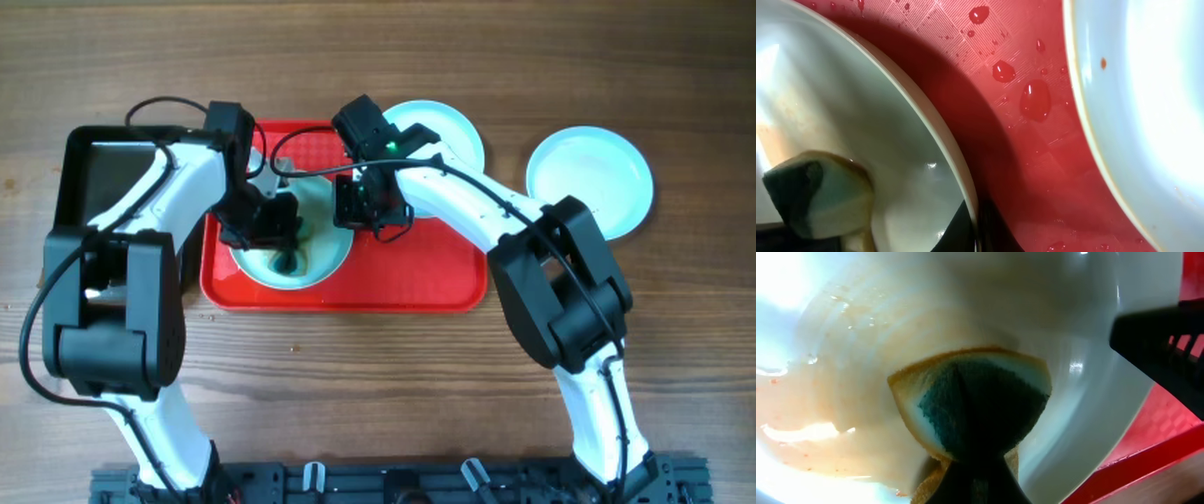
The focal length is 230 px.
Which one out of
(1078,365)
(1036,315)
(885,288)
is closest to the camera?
(885,288)

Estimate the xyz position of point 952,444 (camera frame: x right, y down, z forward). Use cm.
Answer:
(-1.0, 2.3, 7.9)

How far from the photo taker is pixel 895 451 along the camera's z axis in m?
0.092

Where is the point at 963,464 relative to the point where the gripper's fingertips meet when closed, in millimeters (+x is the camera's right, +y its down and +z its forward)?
(-5, -5, -19)

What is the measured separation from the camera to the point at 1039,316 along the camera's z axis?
89 mm

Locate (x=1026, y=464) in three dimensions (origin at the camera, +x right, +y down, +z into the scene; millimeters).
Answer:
(27, 50, 131)

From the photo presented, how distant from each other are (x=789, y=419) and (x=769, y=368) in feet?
0.057

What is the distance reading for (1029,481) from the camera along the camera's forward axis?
0.138m

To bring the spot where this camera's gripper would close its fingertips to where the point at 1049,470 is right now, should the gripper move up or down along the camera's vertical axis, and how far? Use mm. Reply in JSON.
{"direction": "down", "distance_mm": 23}

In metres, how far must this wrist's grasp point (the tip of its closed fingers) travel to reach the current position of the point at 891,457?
0.036

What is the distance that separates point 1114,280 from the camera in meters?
0.096

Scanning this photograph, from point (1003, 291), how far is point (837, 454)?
84 mm

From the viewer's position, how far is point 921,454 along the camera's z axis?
98 millimetres

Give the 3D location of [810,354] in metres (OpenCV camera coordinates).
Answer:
(-0.049, -0.007, 0.065)

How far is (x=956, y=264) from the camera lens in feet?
0.233

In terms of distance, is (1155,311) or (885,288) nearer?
(885,288)

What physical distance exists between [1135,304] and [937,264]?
0.300 ft

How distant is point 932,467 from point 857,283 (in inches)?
3.11

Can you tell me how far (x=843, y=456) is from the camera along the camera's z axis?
0.276ft

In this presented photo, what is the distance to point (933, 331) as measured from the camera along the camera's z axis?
7.6 cm

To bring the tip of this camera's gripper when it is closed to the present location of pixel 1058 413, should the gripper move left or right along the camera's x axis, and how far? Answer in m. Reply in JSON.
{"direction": "right", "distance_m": 0.042}

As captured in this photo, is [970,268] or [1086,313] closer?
[970,268]

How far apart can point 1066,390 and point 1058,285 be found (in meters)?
0.054

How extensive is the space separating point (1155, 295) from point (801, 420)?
150 millimetres

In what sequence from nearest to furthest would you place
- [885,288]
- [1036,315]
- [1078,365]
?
[885,288]
[1036,315]
[1078,365]

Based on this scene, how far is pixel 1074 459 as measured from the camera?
0.140m

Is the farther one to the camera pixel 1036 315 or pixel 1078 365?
pixel 1078 365
